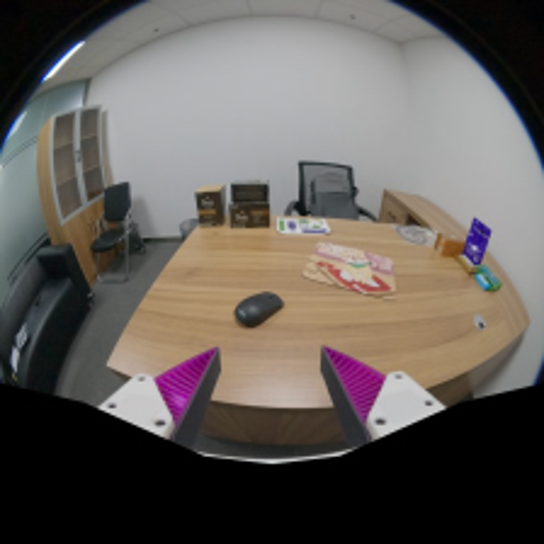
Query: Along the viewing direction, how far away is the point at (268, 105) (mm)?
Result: 1398 mm.
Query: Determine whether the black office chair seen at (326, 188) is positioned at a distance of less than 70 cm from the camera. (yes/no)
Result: No.
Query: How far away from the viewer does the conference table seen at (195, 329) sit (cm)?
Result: 40.6 cm.
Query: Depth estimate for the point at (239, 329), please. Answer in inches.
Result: 16.2 in.
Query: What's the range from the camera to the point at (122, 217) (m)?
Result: 1.629 m.
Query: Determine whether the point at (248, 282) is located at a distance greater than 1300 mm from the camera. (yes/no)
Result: No.
